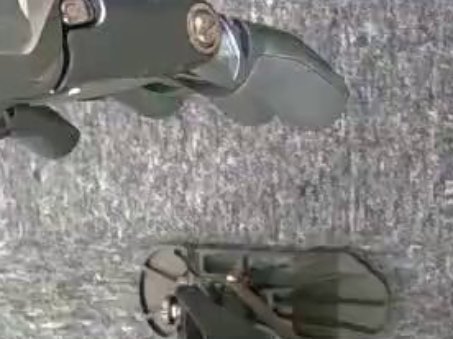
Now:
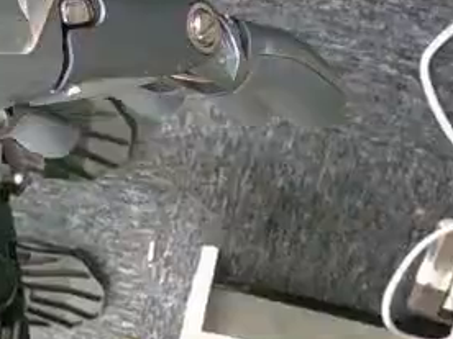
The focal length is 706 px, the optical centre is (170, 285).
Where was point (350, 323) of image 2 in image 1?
out of view
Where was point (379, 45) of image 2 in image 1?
out of view
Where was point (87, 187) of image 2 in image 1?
out of view
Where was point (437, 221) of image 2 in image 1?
out of view
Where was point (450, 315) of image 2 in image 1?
out of view
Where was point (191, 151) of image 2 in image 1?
out of view
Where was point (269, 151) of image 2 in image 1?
out of view
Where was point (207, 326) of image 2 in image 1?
out of view
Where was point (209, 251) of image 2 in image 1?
out of view
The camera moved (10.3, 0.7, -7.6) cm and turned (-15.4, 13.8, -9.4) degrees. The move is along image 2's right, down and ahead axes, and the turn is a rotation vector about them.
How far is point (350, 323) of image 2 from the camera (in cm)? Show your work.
In image 1: out of view, so can't triangulate
Estimated depth ≈ 84.6 cm
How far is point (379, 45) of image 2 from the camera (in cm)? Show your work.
In image 1: out of view, so can't triangulate
Estimated depth ≈ 73.2 cm
